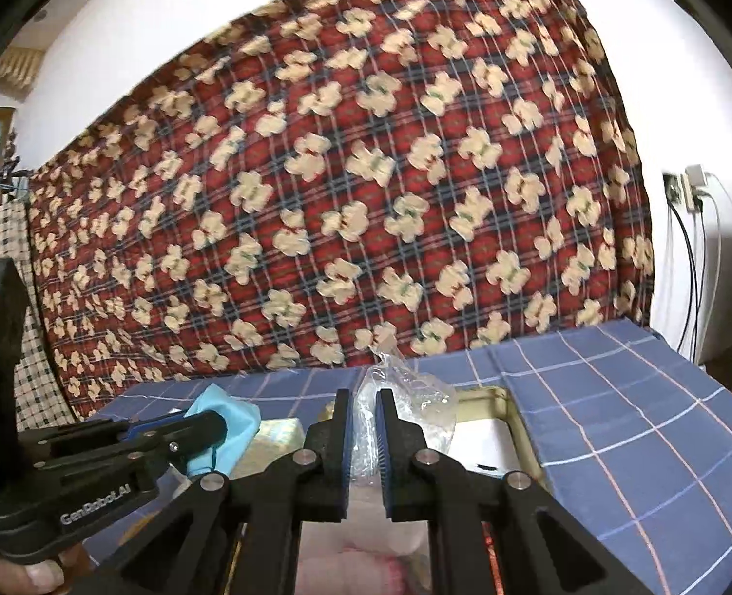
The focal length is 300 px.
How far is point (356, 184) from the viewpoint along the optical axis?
44.1 cm

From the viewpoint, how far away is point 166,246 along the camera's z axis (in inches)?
18.96

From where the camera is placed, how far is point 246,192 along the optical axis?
44.5cm

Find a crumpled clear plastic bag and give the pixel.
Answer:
[416, 403]

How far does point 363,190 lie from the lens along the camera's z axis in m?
0.44

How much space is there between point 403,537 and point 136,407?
0.62 m

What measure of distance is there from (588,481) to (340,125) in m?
0.54

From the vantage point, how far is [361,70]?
0.38 meters

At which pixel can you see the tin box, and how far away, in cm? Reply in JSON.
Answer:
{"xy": [506, 399], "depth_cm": 26.2}

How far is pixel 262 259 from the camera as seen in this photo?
475 mm

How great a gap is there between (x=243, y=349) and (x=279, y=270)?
17.5 cm

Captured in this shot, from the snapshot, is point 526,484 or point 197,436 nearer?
point 526,484

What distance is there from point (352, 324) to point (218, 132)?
0.44 metres

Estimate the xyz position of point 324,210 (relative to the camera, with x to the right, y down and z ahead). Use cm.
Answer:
(-6.4, -13.7, 45.2)

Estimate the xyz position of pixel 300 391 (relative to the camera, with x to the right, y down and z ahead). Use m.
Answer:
(-0.105, 0.150, 0.455)

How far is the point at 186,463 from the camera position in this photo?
0.12 m

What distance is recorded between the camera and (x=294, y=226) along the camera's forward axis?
0.46 m

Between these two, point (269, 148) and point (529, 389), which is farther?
point (269, 148)
